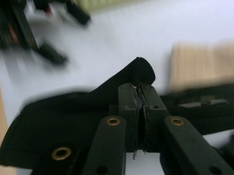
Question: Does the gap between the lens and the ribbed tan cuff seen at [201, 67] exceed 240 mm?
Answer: No.

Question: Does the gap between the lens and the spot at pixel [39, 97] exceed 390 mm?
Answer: No.

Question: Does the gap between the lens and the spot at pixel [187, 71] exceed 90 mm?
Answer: Yes.

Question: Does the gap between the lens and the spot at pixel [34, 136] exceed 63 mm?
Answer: Yes.

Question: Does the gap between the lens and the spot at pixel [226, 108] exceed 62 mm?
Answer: Yes.

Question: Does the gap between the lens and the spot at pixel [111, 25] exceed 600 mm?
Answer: No.

